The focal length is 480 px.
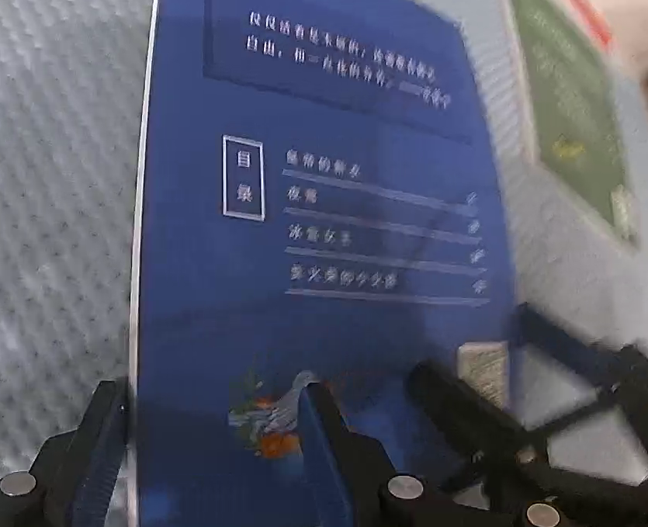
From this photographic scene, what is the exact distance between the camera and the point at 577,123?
30.8 centimetres

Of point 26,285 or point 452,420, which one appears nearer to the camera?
point 26,285

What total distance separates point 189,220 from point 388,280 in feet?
0.20

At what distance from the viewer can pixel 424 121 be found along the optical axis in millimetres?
166

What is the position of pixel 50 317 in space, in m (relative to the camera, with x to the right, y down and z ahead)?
(-0.066, 0.013, 0.102)

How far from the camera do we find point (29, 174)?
0.10 meters

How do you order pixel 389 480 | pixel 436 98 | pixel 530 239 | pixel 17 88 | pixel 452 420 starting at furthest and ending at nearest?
pixel 530 239, pixel 436 98, pixel 452 420, pixel 17 88, pixel 389 480

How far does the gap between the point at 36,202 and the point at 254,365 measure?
7.0 cm

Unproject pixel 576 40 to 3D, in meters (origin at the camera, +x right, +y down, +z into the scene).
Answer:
(0.256, -0.207, 0.378)

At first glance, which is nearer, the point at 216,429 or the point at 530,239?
the point at 216,429

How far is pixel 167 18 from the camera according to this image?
0.413ft

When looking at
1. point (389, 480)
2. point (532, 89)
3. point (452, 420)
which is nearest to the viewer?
point (389, 480)

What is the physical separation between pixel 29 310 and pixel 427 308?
11.5 cm

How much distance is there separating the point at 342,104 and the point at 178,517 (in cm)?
13.0

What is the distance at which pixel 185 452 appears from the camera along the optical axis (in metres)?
0.10

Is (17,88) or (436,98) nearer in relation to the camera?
(17,88)

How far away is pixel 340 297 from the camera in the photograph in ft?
0.44

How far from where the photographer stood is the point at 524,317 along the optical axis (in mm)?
173

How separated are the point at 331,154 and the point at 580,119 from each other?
270 mm

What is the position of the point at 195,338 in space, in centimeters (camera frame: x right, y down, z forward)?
(-3.1, 1.8, 11.2)

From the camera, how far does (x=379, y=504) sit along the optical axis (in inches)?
3.09

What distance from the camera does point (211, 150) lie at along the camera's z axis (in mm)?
125

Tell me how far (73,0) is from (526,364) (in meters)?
0.23
